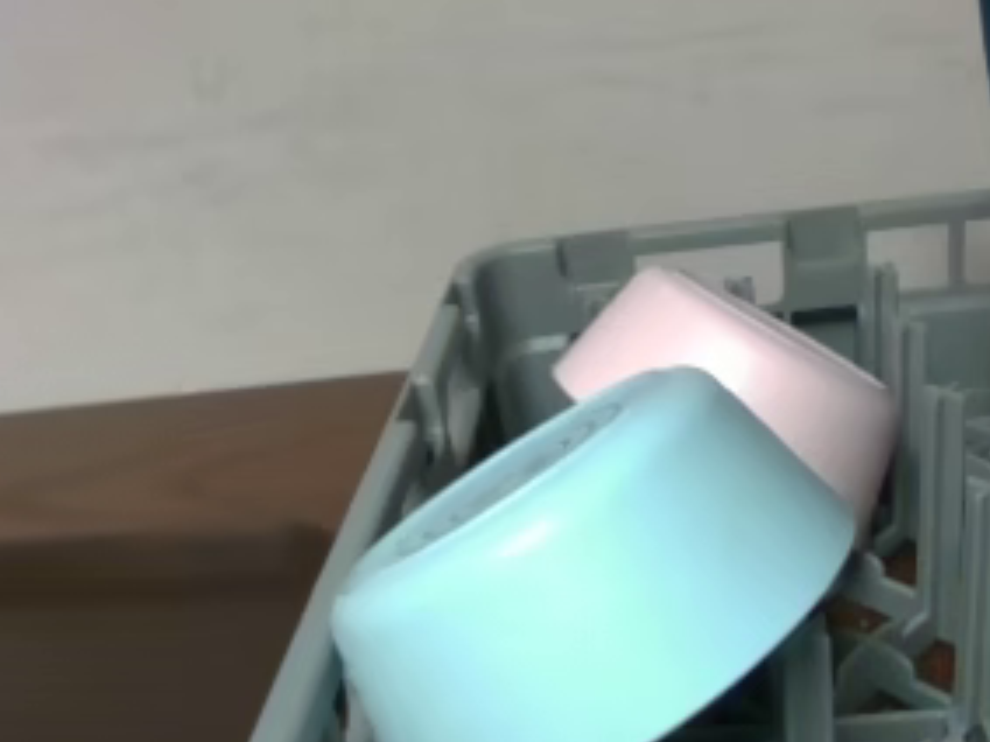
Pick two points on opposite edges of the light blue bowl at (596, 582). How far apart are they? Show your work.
Physical size ≈ 10.1 cm
Opposite edges: (376, 731), (792, 453)
Size in the image = √((792 - 376)² + (731 - 453)²) = 500 px
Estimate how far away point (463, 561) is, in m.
0.209
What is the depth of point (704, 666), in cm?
20.4
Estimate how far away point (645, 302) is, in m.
0.355
